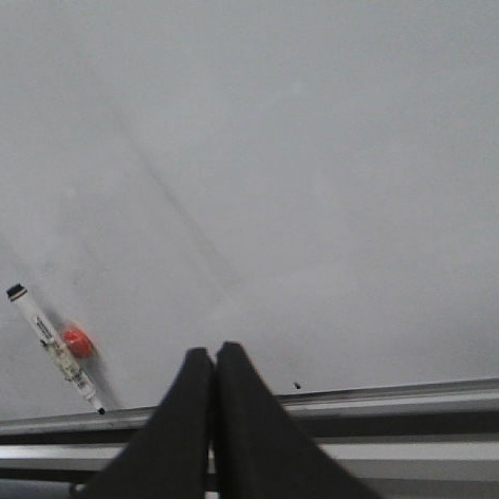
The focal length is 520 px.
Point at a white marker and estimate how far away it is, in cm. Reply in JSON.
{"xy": [18, 295], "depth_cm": 43.5}
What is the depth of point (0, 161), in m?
0.385
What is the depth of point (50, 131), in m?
0.348
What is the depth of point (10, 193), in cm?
39.8
